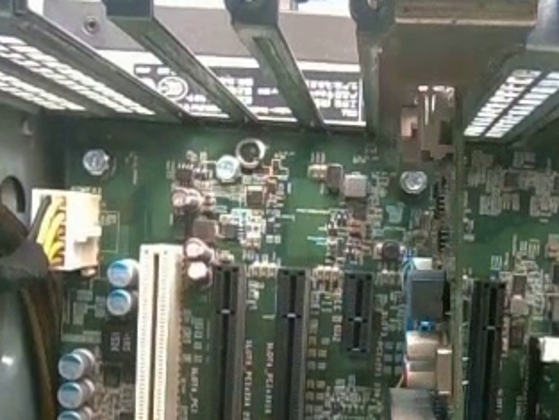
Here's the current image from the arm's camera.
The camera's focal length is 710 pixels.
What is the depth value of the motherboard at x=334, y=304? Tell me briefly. From the viewpoint of this photo, the motherboard at x=334, y=304 is 22.3cm away.
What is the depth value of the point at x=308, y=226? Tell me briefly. From the viewpoint of this photo, the point at x=308, y=226 is 22.6cm away.
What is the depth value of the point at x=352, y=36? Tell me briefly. From the viewpoint of this photo, the point at x=352, y=36 is 13.0cm away.
